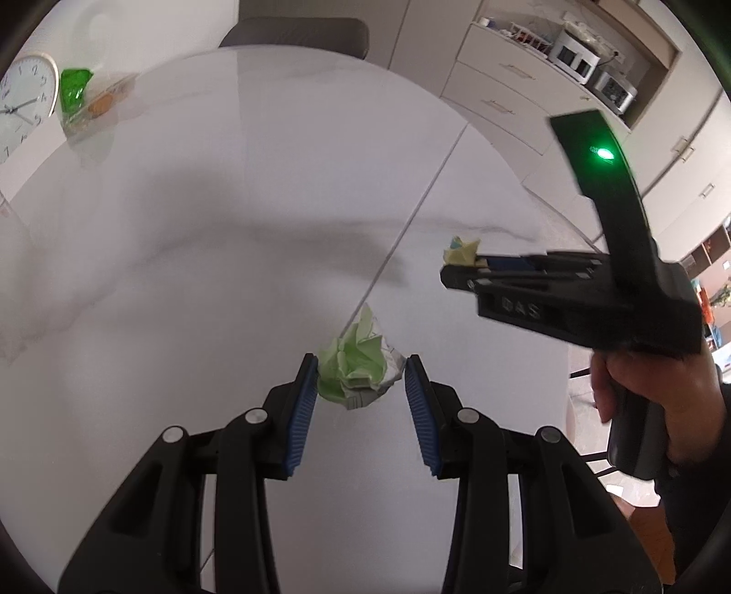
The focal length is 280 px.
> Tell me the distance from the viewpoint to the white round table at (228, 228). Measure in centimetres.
Depth: 21.8 cm.
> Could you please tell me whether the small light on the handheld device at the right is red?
No, the small light is green.
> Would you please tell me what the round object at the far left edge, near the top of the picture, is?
It is a clock with a white face.
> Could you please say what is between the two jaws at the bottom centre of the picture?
A crumpled piece of pale green and white paper.
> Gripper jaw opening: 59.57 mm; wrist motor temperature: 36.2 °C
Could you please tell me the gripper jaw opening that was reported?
59.57 mm
